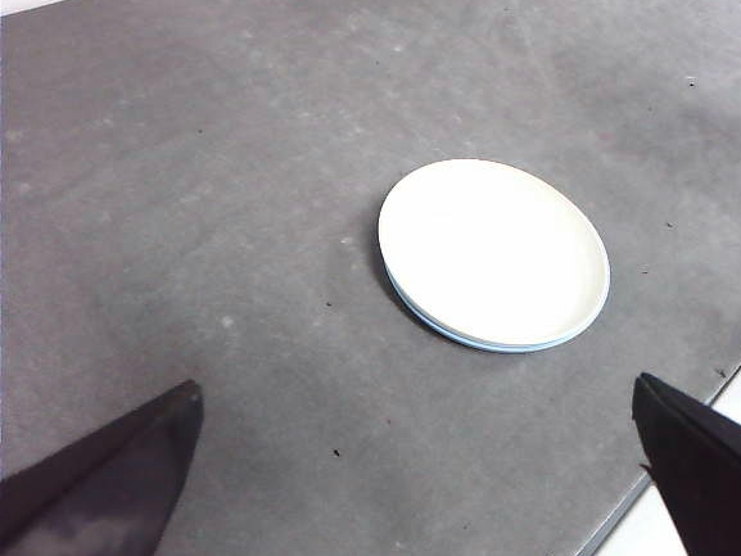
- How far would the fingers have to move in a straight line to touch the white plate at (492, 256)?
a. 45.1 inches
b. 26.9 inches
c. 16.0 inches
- c. 16.0 inches
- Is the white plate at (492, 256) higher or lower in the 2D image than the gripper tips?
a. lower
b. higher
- b. higher
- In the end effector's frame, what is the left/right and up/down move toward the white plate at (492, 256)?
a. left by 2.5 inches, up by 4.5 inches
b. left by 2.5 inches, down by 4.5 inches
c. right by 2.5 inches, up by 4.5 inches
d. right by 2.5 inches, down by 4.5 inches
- d. right by 2.5 inches, down by 4.5 inches
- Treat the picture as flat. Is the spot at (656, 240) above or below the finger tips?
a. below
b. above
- b. above
